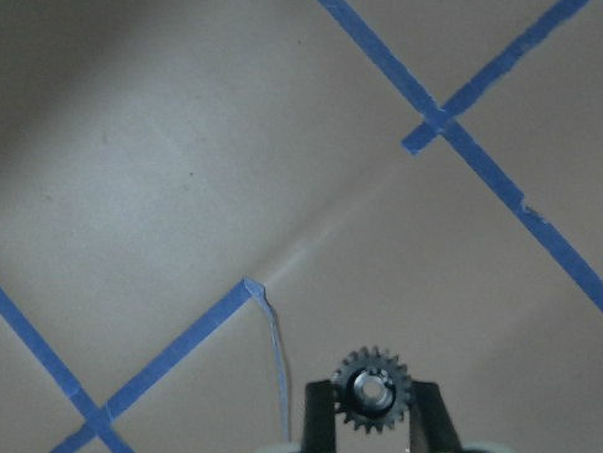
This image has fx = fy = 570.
> does the camera sit more than 18 in from pixel (239, 90)
Yes or no?
No.
> what depth is pixel (551, 170) at
10.6 in.
> Depth reading at pixel (291, 132)?
11.5 in.
> Tell me how far into the scene pixel (329, 326) sits, measured from the camera.
11.5 in.
> Report the depth value at pixel (496, 105).
10.7 in.
> Estimate how far from the lens pixel (300, 173) is.
11.5 in.
> how far away is pixel (574, 74) from the camera in this shot
10.5 in.
